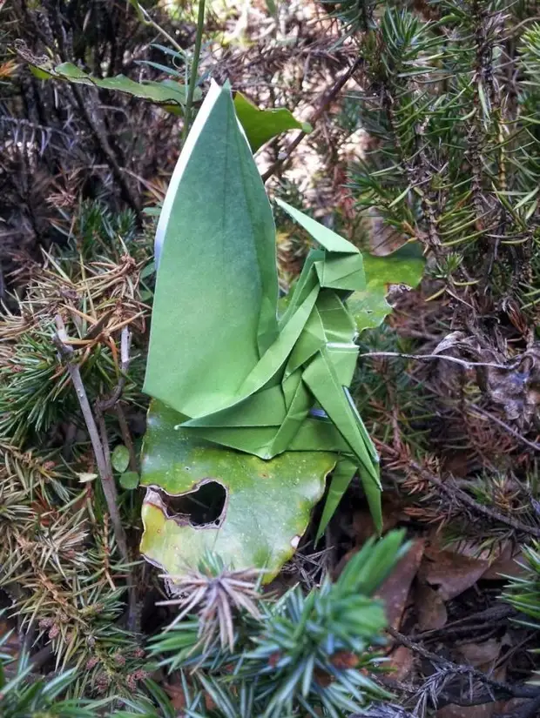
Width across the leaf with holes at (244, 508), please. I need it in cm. about 5.5 centimeters
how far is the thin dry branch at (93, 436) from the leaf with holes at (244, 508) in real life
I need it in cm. about 5.9 centimeters
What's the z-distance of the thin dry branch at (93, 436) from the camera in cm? about 31.0 centimeters
